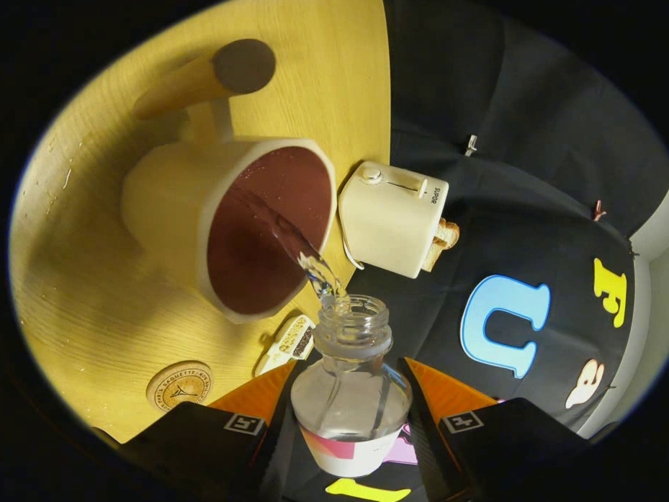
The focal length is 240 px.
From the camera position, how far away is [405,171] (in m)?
0.347

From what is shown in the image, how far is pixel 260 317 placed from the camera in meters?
0.084

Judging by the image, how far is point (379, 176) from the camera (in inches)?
13.58

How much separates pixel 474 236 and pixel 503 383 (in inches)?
20.21

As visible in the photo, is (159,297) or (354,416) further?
(159,297)

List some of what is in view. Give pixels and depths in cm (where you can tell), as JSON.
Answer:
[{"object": "cup", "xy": [234, 225]}, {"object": "bottle", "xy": [351, 387], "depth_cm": 8.7}, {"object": "round coaster", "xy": [180, 385], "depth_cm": 15.5}, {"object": "small packet", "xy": [289, 344], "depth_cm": 34.2}, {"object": "toaster", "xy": [394, 217], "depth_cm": 33.2}, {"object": "tabletop", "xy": [97, 303]}]

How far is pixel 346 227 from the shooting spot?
1.338 ft

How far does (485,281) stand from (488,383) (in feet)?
1.071

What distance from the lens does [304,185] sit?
0.103 metres

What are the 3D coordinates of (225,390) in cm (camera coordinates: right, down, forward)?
(-14.5, 19.8, 22.6)

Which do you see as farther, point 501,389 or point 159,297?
point 501,389

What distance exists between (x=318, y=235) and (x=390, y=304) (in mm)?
520

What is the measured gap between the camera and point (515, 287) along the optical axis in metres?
0.526

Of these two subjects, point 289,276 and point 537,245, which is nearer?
point 289,276

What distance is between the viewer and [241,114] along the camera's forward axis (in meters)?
0.142

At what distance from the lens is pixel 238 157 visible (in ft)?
0.170

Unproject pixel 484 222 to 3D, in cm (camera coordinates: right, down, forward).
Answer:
(49.5, -11.8, 67.0)

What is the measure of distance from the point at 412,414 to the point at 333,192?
4.84 inches
